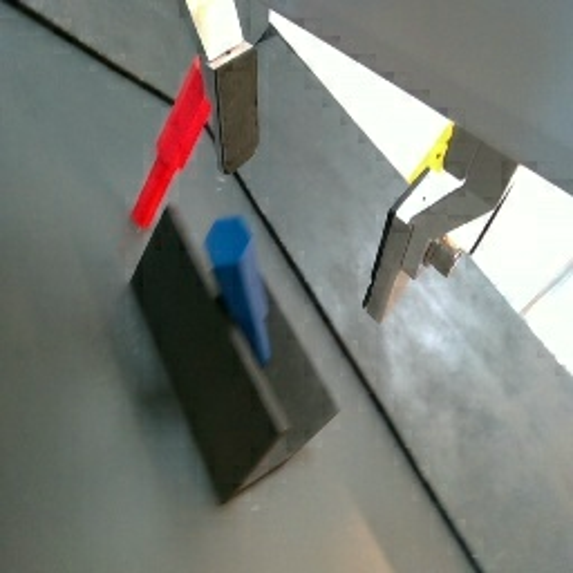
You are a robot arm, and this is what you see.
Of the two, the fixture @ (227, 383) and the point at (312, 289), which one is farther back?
point at (312, 289)

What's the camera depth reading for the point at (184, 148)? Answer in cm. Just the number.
24.5

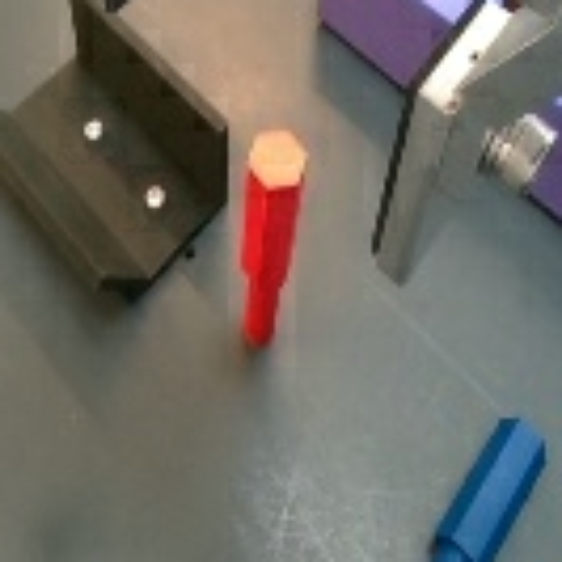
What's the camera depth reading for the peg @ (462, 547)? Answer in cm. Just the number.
27.7

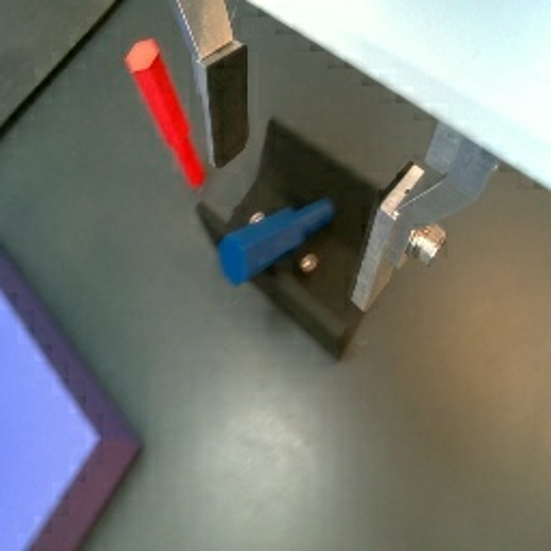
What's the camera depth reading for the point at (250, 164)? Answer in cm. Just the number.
30.2

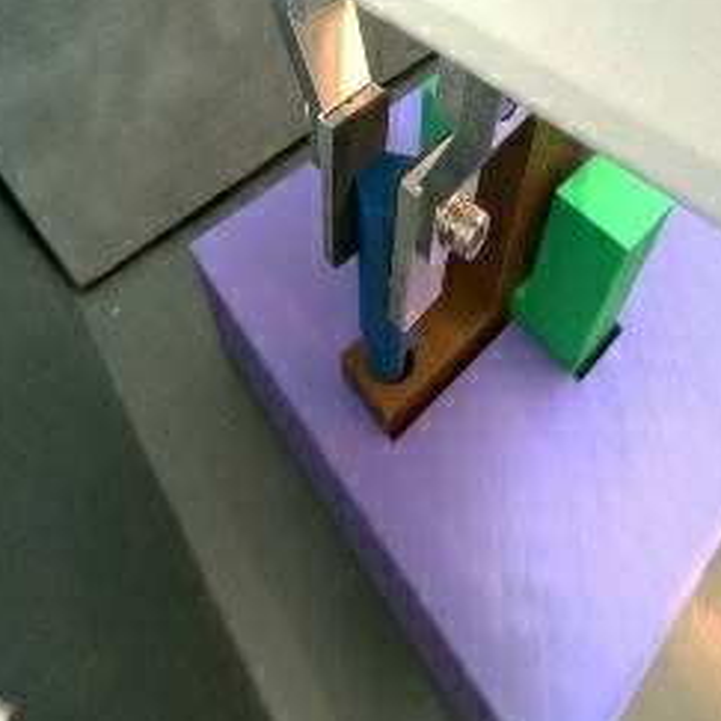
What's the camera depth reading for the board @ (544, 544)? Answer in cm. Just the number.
16.6

